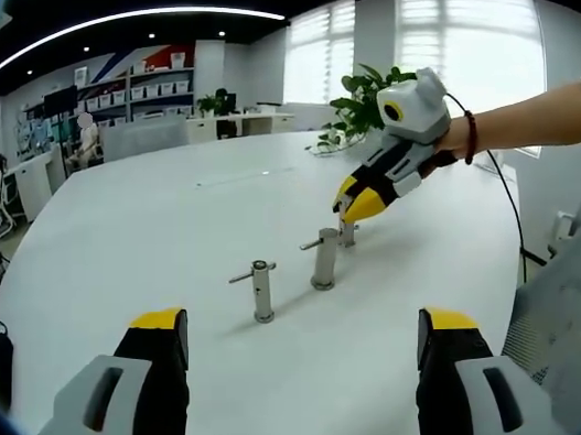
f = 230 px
lens-to-point (314, 17) distance	277.1 centimetres.
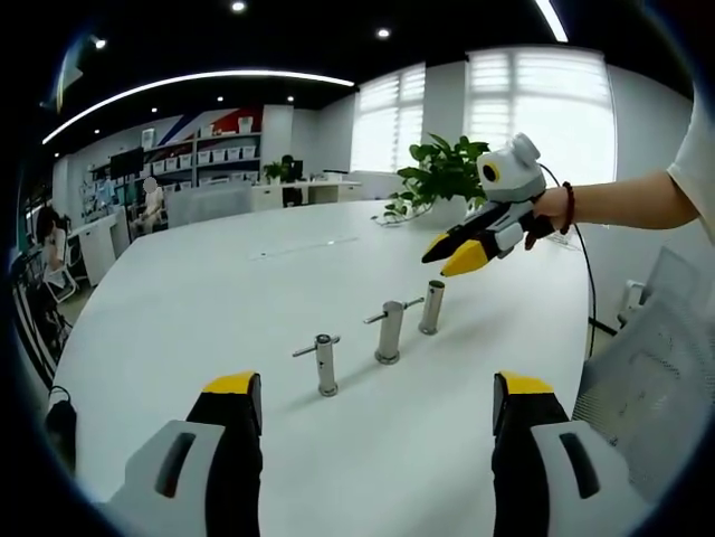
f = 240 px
lens-to-point (363, 451) distance	14.1 centimetres.
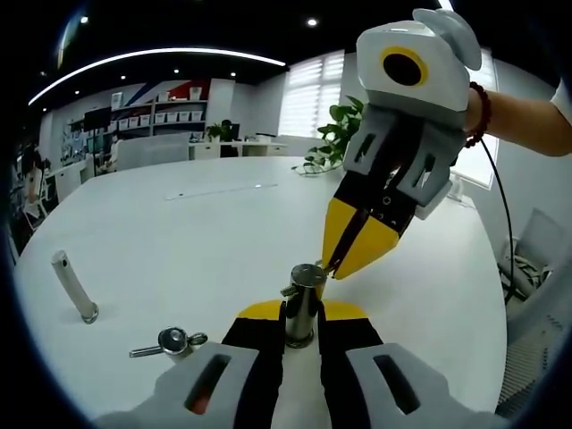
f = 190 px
lens-to-point (362, 246) distance	10.7 centimetres.
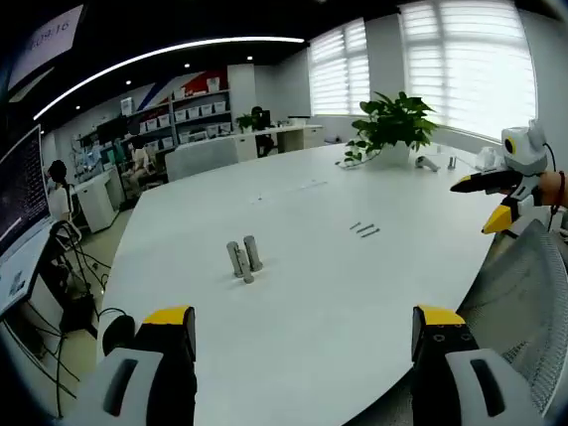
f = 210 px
lens-to-point (139, 187) distance	344.4 centimetres.
